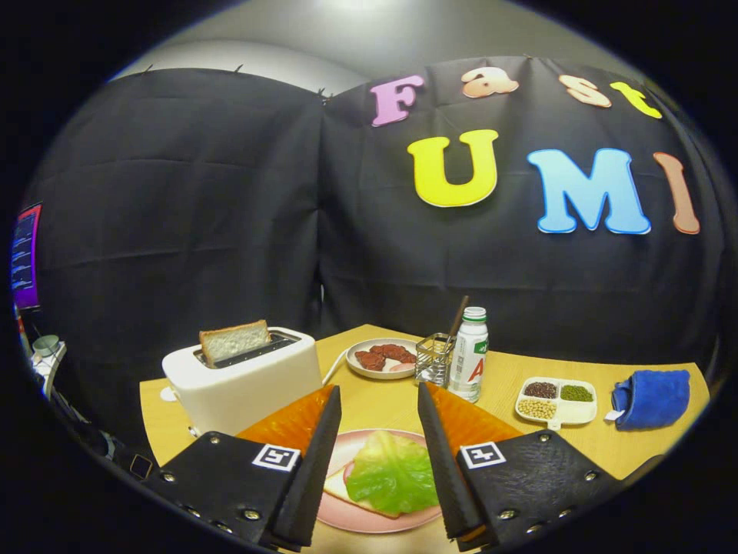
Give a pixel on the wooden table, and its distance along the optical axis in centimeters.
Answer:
(375, 400), 38.8 centimeters

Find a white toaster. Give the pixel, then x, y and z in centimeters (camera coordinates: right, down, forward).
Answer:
(242,383), at (-13.6, 12.8, 21.3)

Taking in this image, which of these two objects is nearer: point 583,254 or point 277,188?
point 583,254

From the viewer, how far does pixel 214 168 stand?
0.67 meters

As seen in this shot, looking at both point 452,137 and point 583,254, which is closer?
point 583,254

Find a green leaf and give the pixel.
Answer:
(390, 475)

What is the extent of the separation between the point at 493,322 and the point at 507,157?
56.0 centimetres

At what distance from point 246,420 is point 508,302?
0.66m

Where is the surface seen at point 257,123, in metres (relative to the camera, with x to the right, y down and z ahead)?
(-0.472, -0.727, 0.747)

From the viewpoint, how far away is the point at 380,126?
81.6 cm

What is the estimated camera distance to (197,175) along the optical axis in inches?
24.58

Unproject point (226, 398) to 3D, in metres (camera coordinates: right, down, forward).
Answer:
(-0.151, 0.143, 0.195)

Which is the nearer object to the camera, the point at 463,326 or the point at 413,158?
the point at 463,326

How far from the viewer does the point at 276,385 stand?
0.25 meters

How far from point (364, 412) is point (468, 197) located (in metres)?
0.68

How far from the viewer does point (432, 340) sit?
50.8 cm

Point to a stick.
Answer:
(459,316)

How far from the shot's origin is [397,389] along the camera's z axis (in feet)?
1.39

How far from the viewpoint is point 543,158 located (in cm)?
49.1

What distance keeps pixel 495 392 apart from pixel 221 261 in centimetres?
87.6

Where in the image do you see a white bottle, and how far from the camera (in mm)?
(470, 355), 341 mm

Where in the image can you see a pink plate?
[375,519]

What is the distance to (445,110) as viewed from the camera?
66.0cm
